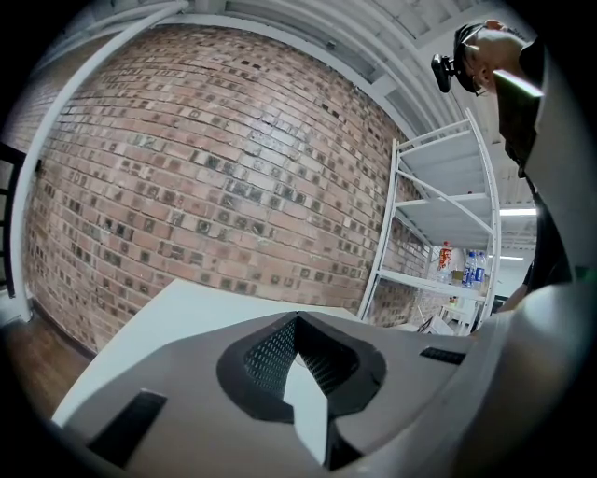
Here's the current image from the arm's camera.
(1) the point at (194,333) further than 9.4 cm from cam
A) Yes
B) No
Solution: A
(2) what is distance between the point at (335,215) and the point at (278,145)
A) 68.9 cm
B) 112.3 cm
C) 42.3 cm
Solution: C
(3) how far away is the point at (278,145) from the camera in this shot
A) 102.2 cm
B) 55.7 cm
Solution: B
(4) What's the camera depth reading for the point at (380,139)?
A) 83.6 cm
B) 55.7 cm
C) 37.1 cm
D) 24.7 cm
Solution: A
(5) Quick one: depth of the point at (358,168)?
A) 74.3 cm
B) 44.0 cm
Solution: A
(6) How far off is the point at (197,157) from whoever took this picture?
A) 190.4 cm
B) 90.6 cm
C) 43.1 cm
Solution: C
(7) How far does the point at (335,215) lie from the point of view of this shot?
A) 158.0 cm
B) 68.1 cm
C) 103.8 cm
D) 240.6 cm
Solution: B
